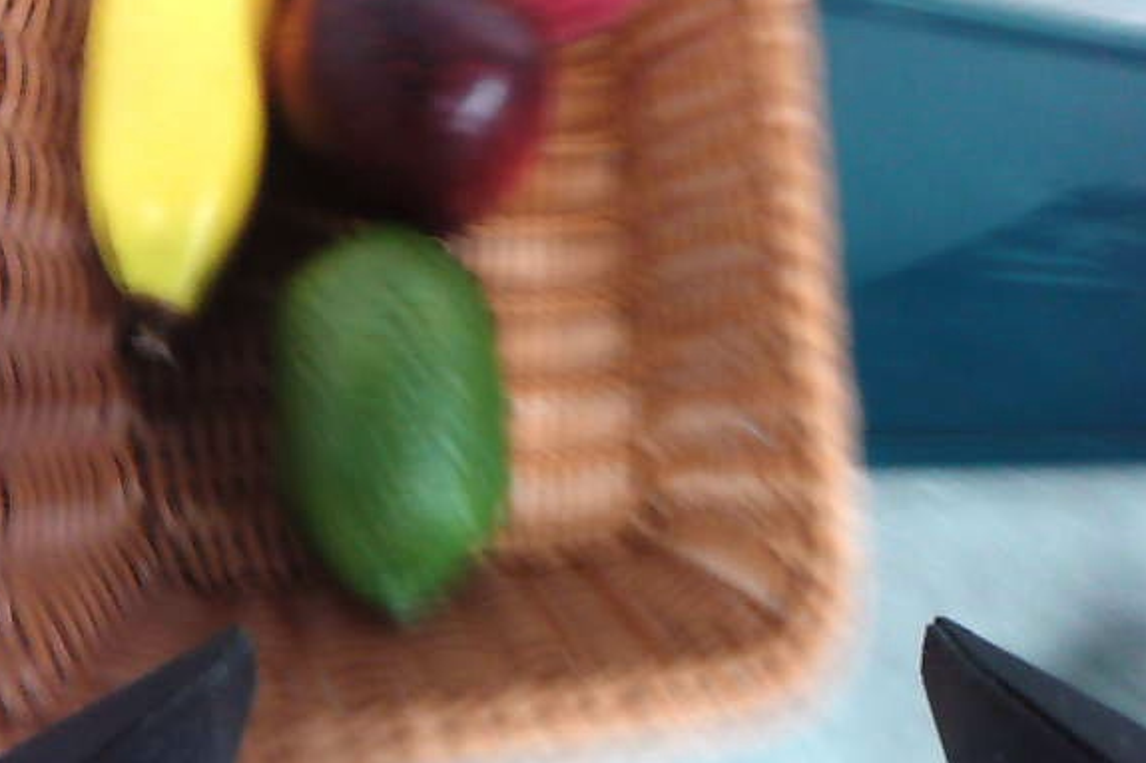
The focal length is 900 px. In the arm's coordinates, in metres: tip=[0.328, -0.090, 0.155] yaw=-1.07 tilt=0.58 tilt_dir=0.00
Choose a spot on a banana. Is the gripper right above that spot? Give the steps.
Banana: pixel (172, 76)
Going straight down, the gripper lands at: (471, 611)
Error right in the image ≈ -0.070 m
Error up in the image ≈ 0.116 m
Image right, in the arm's axes = (cos(yaw), sin(yaw)) = (cos(-1.07), sin(-1.07)) = (0.480, -0.877)
Image up, in the arm's axes = (-sin(yaw), cos(yaw)) = (0.877, 0.480)
Move = error right × image right + error up × image up = -0.070 × (0.480, -0.877) + 0.116 × (0.877, 0.480) = (0.068, 0.117) m
Goal = tip + move = (0.328, -0.090) + (0.068, 0.117) = (0.396, 0.027) m
Length of the move = √(0.068² + 0.117²) = 0.135 m
Lined up (within 0.02 m)? 0.135 ≥ 0.02, so no
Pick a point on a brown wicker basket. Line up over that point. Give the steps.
Brown wicker basket: pixel (660, 588)
Going straight down, the gripper lands at: (471, 611)
Error right in the image ≈ 0.049 m
Error up in the image ≈ 0.005 m
Image right, in the arm's axes = (cos(yaw), sin(yaw)) = (cos(-1.07), sin(-1.07)) = (0.480, -0.877)
Image up, in the arm's axes = (-sin(yaw), cos(yaw)) = (0.877, 0.480)
Move = error right × image right + error up × image up = 0.049 × (0.480, -0.877) + 0.005 × (0.877, 0.480) = (0.028, -0.041) m
Goal = tip + move = (0.328, -0.090) + (0.028, -0.041) = (0.356, -0.131) m
Length of the move = √(0.028² + (-0.041)²) = 0.050 m
Lined up before the move (within 0.02 m)? 0.050 ≥ 0.02, so no
